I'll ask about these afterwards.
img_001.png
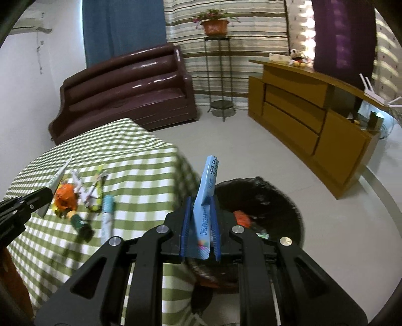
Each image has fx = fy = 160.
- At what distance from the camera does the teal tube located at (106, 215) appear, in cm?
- 16.3 cm
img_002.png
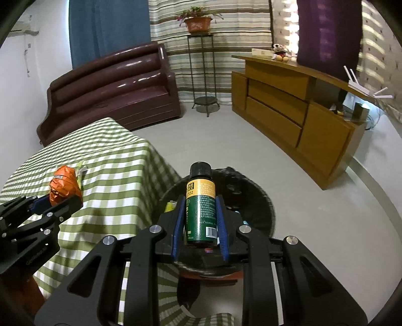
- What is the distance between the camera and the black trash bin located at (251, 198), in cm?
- 30.5 cm
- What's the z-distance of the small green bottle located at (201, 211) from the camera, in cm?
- 10.0 cm
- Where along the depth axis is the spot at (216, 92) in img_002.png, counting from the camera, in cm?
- 178.0 cm
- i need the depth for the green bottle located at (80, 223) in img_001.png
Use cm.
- 14.9 cm
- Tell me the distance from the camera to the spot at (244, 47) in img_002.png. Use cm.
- 138.0 cm
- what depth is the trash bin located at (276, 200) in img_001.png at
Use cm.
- 28.6 cm
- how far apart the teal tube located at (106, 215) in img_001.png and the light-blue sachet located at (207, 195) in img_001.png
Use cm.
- 13.7 cm
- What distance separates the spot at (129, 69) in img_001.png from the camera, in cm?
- 157.6 cm
